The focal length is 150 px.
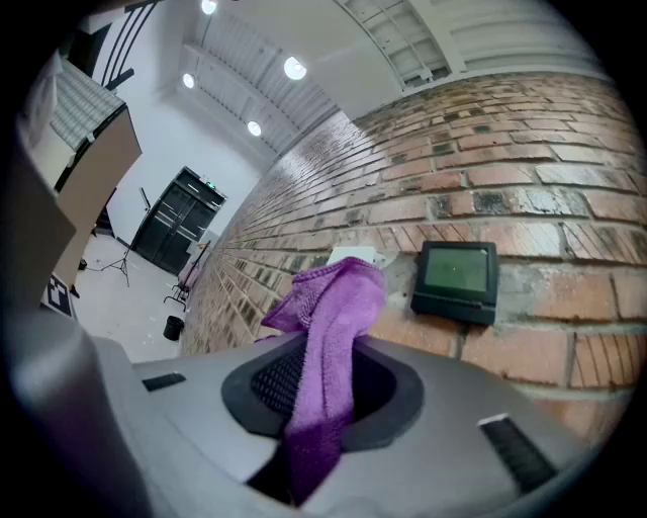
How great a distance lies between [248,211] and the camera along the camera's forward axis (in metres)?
1.751

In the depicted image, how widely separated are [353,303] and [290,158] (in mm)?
2326

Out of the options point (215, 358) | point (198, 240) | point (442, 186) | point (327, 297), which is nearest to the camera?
point (215, 358)

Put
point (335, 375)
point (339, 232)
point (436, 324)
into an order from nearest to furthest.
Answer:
point (335, 375), point (436, 324), point (339, 232)

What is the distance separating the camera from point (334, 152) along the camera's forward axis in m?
0.678

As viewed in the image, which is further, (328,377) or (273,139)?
(273,139)

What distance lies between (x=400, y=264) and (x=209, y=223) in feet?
18.252

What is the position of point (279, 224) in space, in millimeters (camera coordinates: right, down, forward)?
(-189, -138, 630)

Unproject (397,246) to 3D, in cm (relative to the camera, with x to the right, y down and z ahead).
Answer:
(11.0, -1.5, 21.4)

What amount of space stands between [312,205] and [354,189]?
167mm

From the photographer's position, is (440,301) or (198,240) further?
(198,240)

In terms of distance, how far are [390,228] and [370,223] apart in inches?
1.84

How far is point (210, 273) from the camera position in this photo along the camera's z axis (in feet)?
5.124

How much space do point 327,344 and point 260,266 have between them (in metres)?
0.515

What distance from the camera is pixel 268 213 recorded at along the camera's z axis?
2.903 ft

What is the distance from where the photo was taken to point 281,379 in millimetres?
65

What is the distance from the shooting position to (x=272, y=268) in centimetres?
46.0

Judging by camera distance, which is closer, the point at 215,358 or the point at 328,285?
the point at 215,358

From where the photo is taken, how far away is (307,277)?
3.95 inches

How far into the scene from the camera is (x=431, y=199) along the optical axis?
209 mm

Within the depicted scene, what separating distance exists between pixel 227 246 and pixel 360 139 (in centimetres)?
160.3

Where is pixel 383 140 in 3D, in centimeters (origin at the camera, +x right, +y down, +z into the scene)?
(19.8, -38.7, 41.7)

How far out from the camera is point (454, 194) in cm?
18.4
